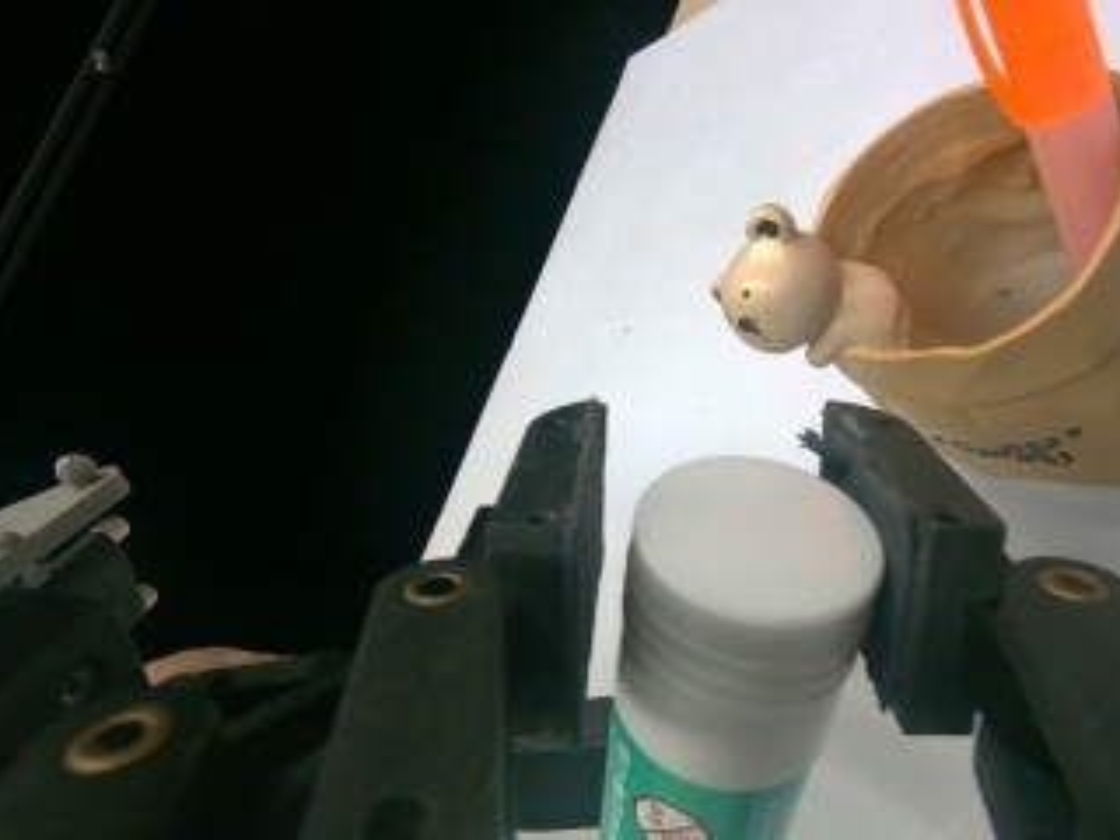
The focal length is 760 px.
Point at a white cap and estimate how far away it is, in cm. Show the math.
Position in the image: (754, 561)
Edges: (633, 547), (880, 579)
Span in pixels = sqrt((880 - 633)^2 + (579 - 547)^2) = 249 px
Real span ≈ 2.6 cm
Distance = focal length * real span / span in pixels = 760 * 2.6 / 249 = 7.9 cm
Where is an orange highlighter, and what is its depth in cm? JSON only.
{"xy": [1055, 89], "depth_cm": 11.9}
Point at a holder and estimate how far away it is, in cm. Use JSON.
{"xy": [1114, 351], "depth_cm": 13.6}
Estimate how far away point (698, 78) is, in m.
0.462
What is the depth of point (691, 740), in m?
0.082
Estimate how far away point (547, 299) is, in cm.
51.5
